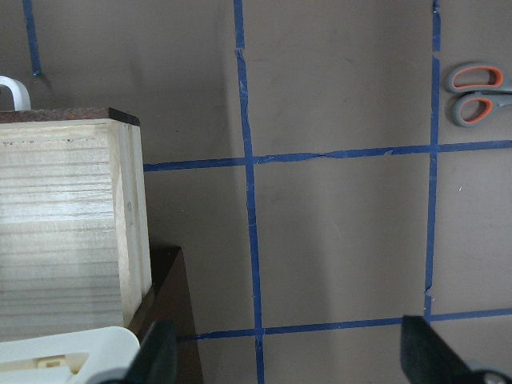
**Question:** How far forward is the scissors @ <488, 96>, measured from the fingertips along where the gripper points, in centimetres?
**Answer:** 31.8

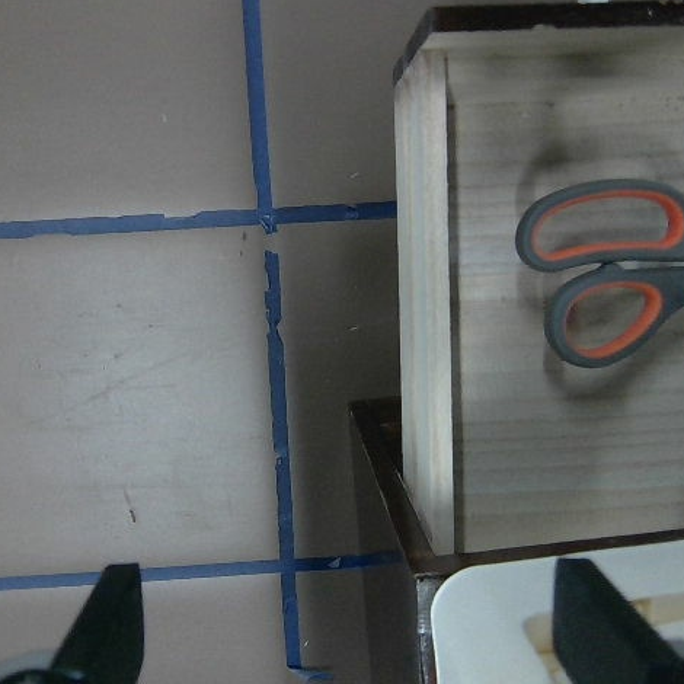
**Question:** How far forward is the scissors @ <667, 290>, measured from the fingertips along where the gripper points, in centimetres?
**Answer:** 14.4

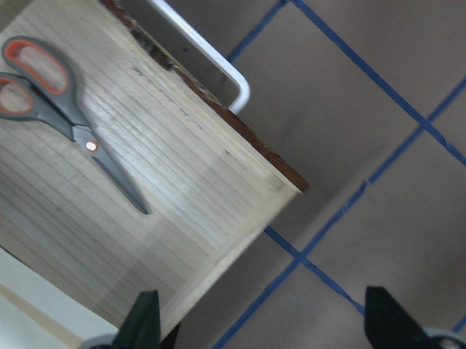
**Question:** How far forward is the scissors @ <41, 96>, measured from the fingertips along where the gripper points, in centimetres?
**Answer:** 16.0

